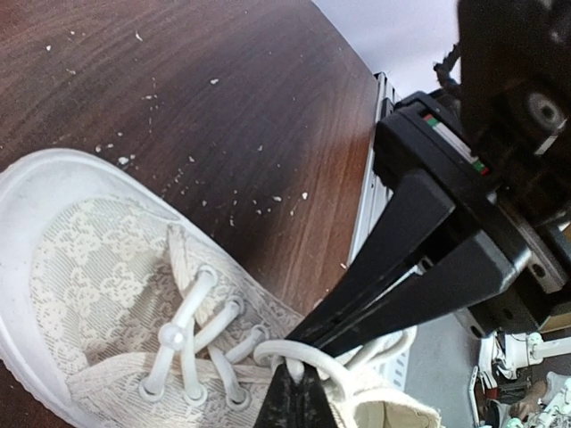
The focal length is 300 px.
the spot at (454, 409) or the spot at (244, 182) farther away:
The spot at (454, 409)
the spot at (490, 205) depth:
8.1 cm
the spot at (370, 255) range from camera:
9.1 cm
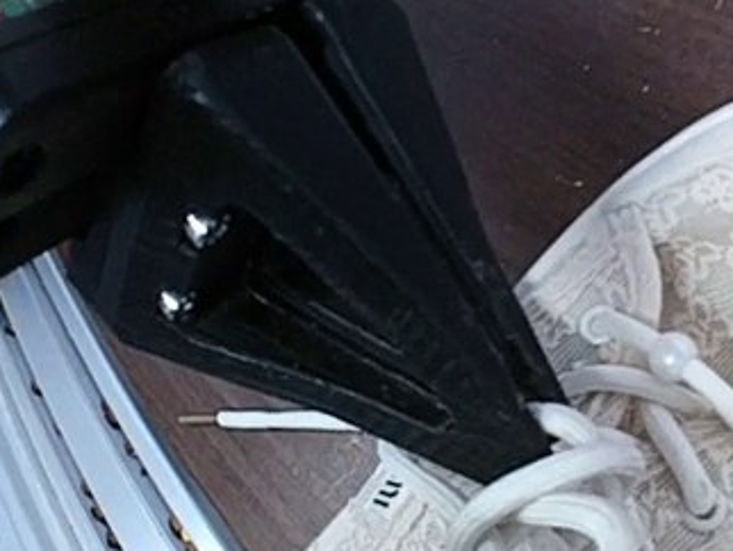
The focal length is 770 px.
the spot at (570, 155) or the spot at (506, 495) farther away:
The spot at (570, 155)
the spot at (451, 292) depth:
10.9 cm
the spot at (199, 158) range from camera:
10.0 cm
